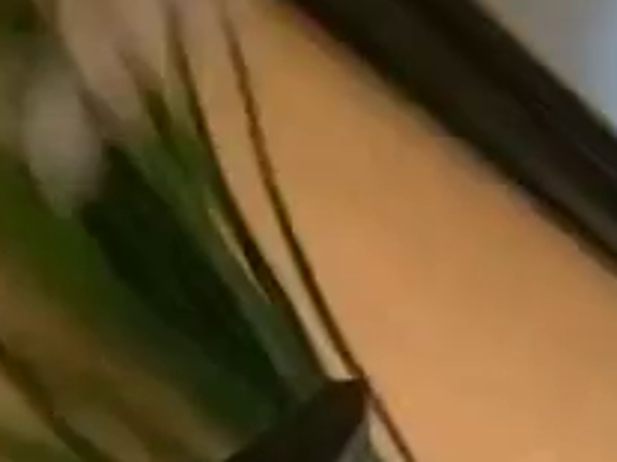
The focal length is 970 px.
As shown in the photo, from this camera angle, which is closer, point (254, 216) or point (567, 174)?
point (254, 216)

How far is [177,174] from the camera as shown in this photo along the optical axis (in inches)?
6.74

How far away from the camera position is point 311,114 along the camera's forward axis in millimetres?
185

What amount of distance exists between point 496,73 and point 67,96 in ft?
0.314

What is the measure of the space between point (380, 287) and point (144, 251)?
0.053 meters

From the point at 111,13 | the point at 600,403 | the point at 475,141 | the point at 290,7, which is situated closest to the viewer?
the point at 111,13

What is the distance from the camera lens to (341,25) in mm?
190

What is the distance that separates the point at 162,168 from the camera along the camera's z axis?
0.556 feet

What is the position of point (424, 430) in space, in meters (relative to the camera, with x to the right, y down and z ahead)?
(0.026, 0.044, 0.211)

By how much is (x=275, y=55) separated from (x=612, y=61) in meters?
1.548

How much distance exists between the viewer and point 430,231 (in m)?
0.206

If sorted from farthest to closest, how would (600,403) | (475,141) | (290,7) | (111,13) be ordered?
(600,403)
(475,141)
(290,7)
(111,13)

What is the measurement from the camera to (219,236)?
0.177m

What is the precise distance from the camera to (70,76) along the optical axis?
0.521 feet

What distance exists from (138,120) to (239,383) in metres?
0.052

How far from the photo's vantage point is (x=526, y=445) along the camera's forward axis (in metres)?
0.233

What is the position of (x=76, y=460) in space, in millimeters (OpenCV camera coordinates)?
(-38, 38, 163)

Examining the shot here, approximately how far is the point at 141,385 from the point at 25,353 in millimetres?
22

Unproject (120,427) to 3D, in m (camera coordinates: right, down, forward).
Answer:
(-0.032, 0.034, 0.168)

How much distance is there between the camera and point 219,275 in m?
0.178

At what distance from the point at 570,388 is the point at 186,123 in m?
0.128

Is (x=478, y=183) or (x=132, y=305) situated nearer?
(x=132, y=305)
